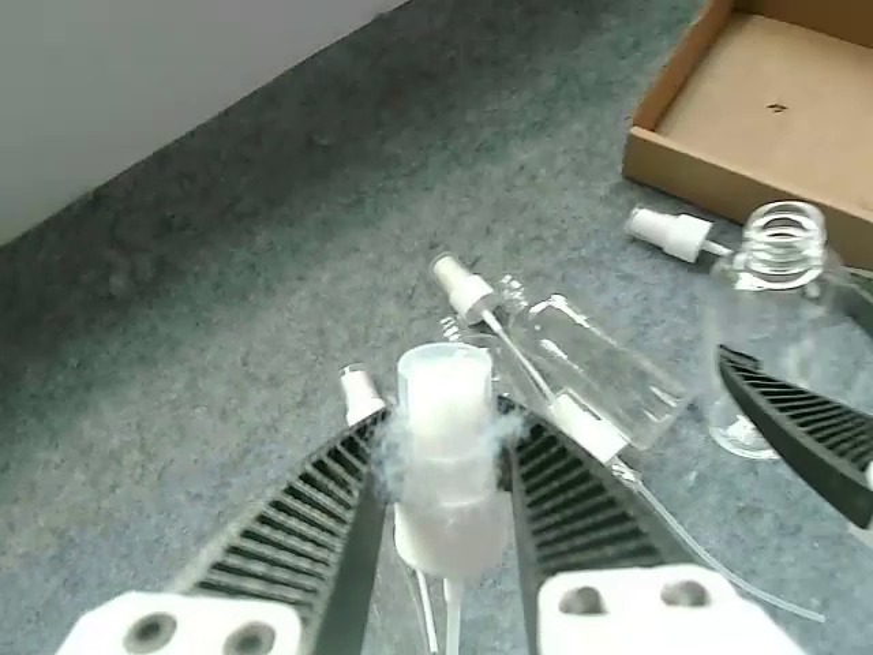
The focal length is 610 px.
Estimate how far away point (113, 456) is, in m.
0.349
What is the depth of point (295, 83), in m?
0.437
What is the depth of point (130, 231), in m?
0.410
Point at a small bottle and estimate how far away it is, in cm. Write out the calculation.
Position in the image: (568, 344)
Edges: (499, 288), (669, 425)
Apparent span = sqrt((669 - 499)^2 + (425 - 288)^2) = 218 px
True span ≈ 11.5 cm
Distance = focal length * true span / apparent span = 610 * 11.5 / 218 = 32.2 cm
